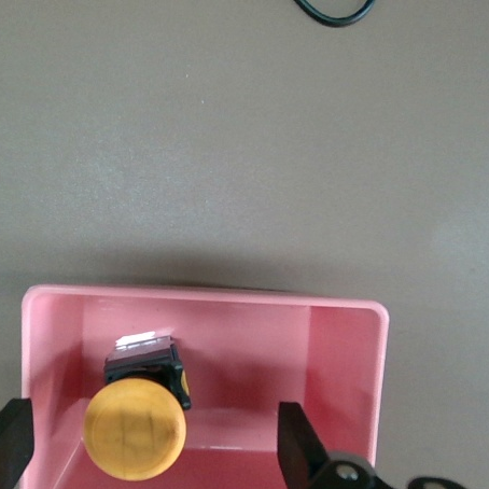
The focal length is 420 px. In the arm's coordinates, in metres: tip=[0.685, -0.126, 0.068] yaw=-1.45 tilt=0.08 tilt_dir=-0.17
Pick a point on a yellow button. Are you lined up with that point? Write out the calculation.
Yellow button: pixel (134, 427)
Spot straight below the gripper: (159, 411)
Gap right in the image ≈ -0.008 m
Gap up in the image ≈ 0.000 m
Image right, in the arm's axes = (cos(yaw), sin(yaw)) = (cos(-1.45), sin(-1.45)) = (0.121, -0.993)
Image up, in the arm's axes = (-sin(yaw), cos(yaw)) = (0.993, 0.121)
Move = gap right × image right + gap up × image up = -0.008 × (0.121, -0.993) + 0.000 × (0.993, 0.121) = (-0.001, 0.008) m
New position = tip + move = (0.685, -0.126) + (-0.001, 0.008) = (0.684, -0.118) m
Length of the move = √((-0.001)² + 0.008²) = 0.008 m
Lined up (within 0.02 m)? 0.008 < 0.02, so yes
